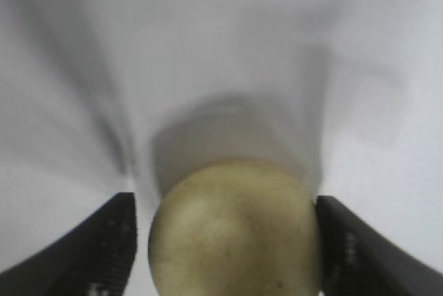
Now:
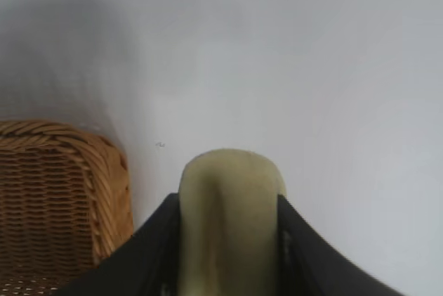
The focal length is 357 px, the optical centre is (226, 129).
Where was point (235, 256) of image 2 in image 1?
moved
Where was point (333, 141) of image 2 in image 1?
[378, 1]
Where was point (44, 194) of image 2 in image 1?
out of view
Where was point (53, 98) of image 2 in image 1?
out of view
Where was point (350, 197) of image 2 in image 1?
[407, 142]
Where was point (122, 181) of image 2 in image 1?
out of view
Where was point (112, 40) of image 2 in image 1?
out of view
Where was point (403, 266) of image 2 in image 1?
out of view
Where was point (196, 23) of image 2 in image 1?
out of view
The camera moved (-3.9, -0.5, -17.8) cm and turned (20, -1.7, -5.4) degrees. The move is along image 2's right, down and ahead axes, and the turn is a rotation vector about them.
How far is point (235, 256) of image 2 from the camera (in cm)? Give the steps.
In image 1: it moved, so can't triangulate
Estimated depth ≈ 9.7 cm
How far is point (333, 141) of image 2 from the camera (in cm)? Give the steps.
In image 1: (378, 1)
Lens distortion: small
Corrected for the turn = (378, 1) rotated by (-20, 1.7, 5.4) degrees = (388, 144)
Disparity in x = 388 - 333 = 55 px
Pixels from centre = 388 - 226 = 162 px
Depth = (focal length × move right - pixels from centre × move ahead) / disparity = (357 × (-3.9) - 162 × (-17.8)) / 55 = (-1392.3 - (-2883.6)) / 55 = 1491.3 / 55 = 27.1 cm
